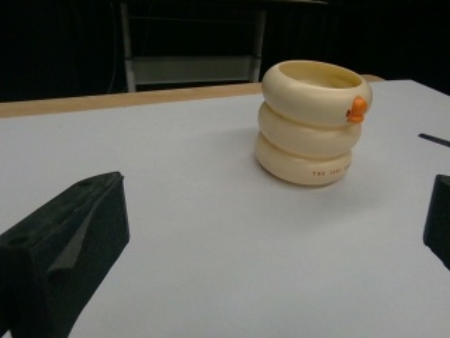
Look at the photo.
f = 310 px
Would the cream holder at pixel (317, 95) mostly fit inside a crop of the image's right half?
Yes

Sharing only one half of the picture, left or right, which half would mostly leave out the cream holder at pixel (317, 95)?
Left

